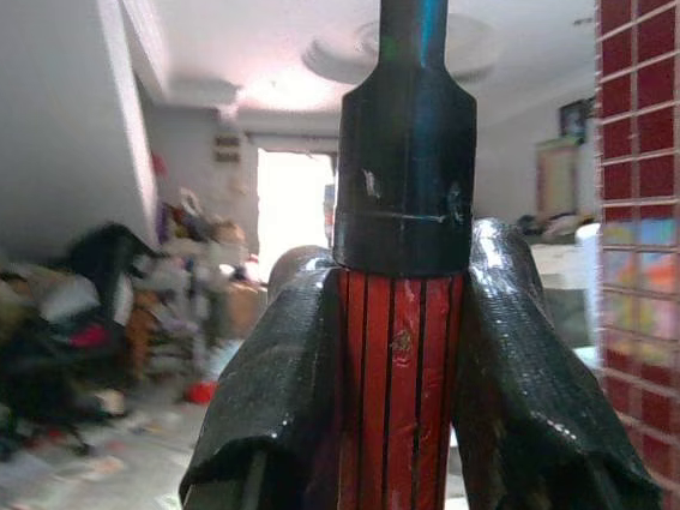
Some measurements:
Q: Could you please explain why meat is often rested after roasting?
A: Resting helps the meat keep more of its juices when it is sliced.
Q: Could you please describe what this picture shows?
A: A dark gripper holds a red, black-striped object with a black upper part in front of a blurry, cluttered room with a bright opening at the back.
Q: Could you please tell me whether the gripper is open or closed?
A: Closed around an object
Q: Compute the norm of the vector from pixel (x=458, y=225) to the point at (x=393, y=401). [centimetres]
A: 2.9
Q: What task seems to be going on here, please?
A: Holding up a striped, handle-like object
